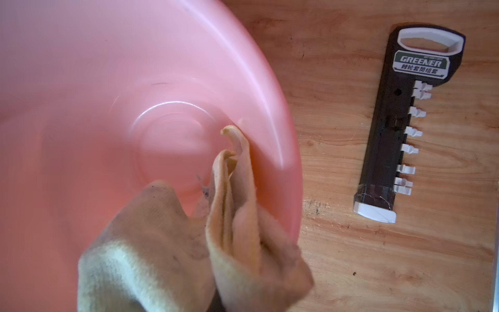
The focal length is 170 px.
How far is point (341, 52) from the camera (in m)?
0.285
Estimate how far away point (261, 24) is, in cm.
30.3
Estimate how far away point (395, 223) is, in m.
0.265
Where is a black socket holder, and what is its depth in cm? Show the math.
Location: (392, 129)
Edges: (384, 222), (430, 24)
Apparent size = √((430 - 384)² + (222 - 24)²) = 203 px
True size ≈ 28.1 cm
Distance from the camera = focal length · true size / apparent size = 170 · 28.1 / 203 = 23.5 cm
